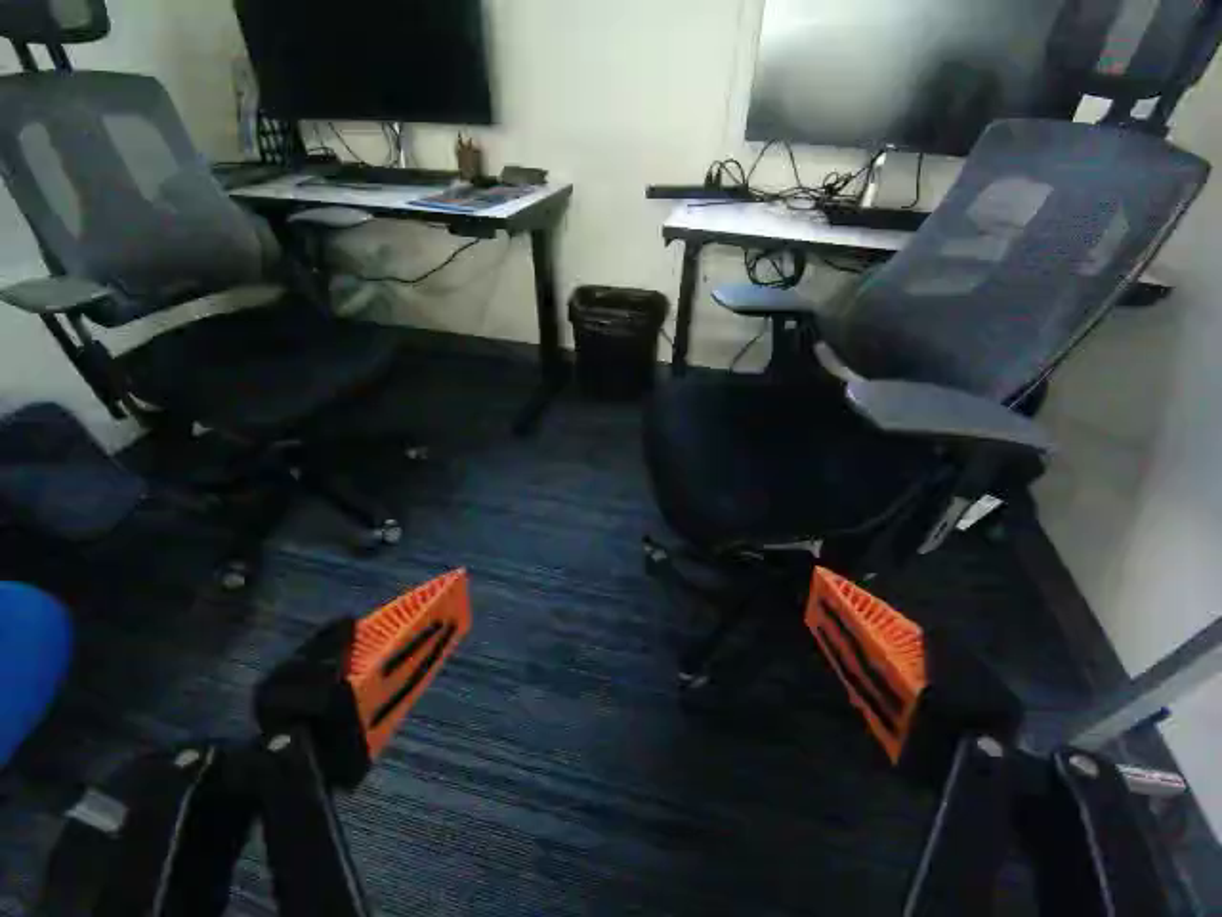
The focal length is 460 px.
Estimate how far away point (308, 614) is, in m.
1.121
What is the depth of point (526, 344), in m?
2.111
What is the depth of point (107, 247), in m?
0.888
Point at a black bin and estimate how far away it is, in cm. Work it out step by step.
Pixel: (615, 339)
Endpoints: (617, 287), (617, 398)
Apparent span = 398 - 287 = 111 px
Physical span ≈ 43.4 cm
Depth = focal length · physical span / apparent span = 460 · 43.4 / 111 = 179.9 cm
